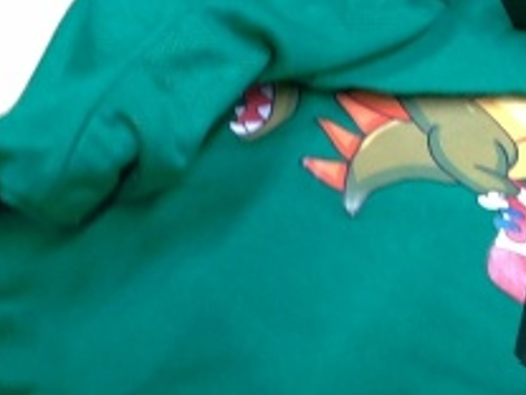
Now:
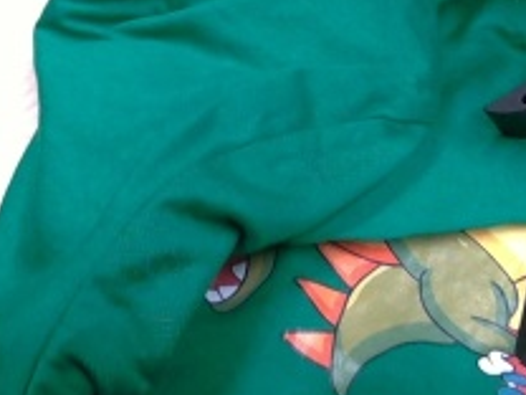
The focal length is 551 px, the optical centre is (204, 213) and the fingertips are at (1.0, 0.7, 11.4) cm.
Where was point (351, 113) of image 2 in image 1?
out of view
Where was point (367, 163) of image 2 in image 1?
[388, 24]
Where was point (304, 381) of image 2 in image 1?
[318, 199]
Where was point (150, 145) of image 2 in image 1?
out of view
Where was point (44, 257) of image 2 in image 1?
[93, 60]
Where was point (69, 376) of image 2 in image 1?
[117, 130]
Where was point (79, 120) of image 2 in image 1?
out of view
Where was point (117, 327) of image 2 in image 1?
[160, 103]
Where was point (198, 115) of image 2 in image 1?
out of view
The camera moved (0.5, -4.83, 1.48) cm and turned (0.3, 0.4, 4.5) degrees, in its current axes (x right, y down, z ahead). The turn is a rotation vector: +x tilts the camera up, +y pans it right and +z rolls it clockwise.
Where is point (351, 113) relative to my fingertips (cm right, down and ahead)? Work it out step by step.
In image 1: out of view, so can't triangulate
Estimated depth ≈ 15.4 cm
Right of the camera = (x − centre x) × depth ÷ focal length = (351 − 204) × 15.4 ÷ 551 = 4.1 cm
Down from the camera = (y − centre y) × depth ÷ focal length = (113 − 213) × 15.4 ÷ 551 = -2.8 cm
Offset = (right, down, depth) − fingertips = (4.1, -2.8, 15.4) − (1.0, 0.7, 11.4) = (3.1, -3.5, 4.0) cm
Between the fingers? no
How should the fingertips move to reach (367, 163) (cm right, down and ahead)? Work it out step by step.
In image 1: (388, 24)
Lens distortion: small
Without the rotation = (388, 24) rotated by (-0.3, -0.4, -4.5) degrees = (368, 14)
Disparity in y = 14 − 163 = -149 px
Pixels from centre = 14 − 213 = -199 px
Depth = (focal length × move down − pixels from centre × move ahead) ÷ disparity = (551 × (-4.83) − (-199) × 1.48) ÷ (-149) = (-2661.33 − (-294.52)) ÷ (-149) = -2366.81 ÷ (-149) = 15.9 cm
Right of the camera = (x − centre x) × depth ÷ focal length = (367 − 204) × 15.9 ÷ 551 = 4.7 cm
Down from the camera = (y − centre y) × depth ÷ focal length = (163 − 213) × 15.9 ÷ 551 = -1.4 cm
Offset = (right, down, depth) − fingertips = (4.7, -1.4, 15.9) − (1.0, 0.7, 11.4) = (3.7, -2.1, 4.5) cm
Between the fingers? no
